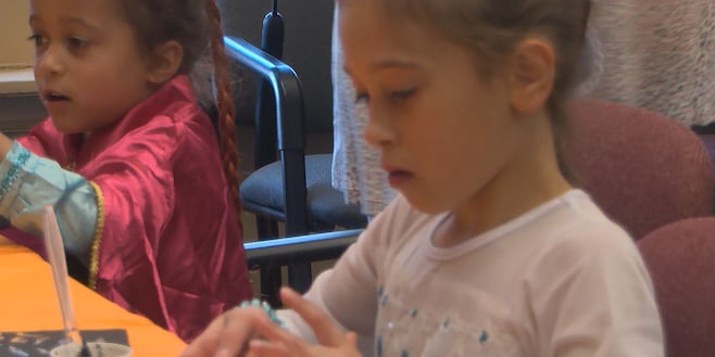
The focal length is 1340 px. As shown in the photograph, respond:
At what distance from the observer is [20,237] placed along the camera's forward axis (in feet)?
6.01

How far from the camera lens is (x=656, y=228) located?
4.82 ft

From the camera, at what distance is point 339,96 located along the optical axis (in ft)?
6.41

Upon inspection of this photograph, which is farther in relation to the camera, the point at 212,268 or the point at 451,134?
the point at 212,268

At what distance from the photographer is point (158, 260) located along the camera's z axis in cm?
185

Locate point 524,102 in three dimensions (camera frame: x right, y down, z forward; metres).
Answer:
(0.15, -0.07, 1.18)

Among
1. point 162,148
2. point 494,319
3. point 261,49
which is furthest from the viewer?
point 261,49

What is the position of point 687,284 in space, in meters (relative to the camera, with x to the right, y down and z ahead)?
(0.29, 0.09, 1.19)

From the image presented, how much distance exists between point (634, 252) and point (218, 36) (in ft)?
3.66

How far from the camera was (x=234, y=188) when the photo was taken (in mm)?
2100

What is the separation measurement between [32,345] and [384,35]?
16.4 inches

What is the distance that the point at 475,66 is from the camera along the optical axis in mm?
1160

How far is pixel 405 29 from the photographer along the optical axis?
116cm

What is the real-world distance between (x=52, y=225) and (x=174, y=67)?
0.90 meters

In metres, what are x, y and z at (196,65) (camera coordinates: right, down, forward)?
(-0.26, -0.18, 2.13)

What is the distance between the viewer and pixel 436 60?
1.15 m

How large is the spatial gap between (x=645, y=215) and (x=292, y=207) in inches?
65.3

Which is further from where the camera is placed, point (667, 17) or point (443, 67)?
point (667, 17)

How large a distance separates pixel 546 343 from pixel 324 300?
0.38 m

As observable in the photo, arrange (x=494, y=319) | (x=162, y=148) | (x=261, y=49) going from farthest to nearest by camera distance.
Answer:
(x=261, y=49) > (x=162, y=148) > (x=494, y=319)

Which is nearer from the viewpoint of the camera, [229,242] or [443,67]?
[443,67]

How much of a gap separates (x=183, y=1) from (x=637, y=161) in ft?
2.73

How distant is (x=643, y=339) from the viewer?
3.40 feet
